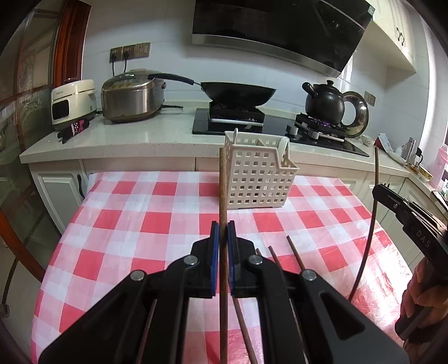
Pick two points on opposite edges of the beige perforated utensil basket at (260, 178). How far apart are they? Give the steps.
Real size ~ 16.0 cm
Opposite edges: (260, 134), (263, 207)
Size in the image = sqrt((263 - 260)**2 + (207 - 134)**2) = 73 px
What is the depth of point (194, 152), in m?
0.430
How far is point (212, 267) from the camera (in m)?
0.074
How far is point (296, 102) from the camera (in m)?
0.945
